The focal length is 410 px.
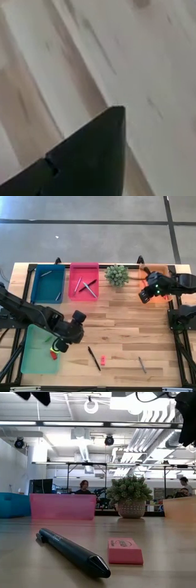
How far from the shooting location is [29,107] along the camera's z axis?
1.123 feet

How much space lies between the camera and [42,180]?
0.07 m

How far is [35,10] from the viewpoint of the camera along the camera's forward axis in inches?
13.48

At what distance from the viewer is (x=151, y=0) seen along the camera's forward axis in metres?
0.30

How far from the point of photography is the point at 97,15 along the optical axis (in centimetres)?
32.0

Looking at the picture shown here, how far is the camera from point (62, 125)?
13.00 inches

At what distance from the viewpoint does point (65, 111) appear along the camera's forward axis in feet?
1.08

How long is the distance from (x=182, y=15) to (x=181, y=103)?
0.07 meters

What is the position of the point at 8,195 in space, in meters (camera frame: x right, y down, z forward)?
(-0.013, 0.014, 0.065)

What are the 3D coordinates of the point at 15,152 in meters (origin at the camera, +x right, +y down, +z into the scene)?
(-0.064, 0.043, 0.346)

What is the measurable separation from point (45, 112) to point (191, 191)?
0.13m

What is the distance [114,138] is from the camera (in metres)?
0.09

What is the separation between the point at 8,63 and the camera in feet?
1.15

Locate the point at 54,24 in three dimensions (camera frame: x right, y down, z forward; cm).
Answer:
(-3.4, -6.0, 33.5)
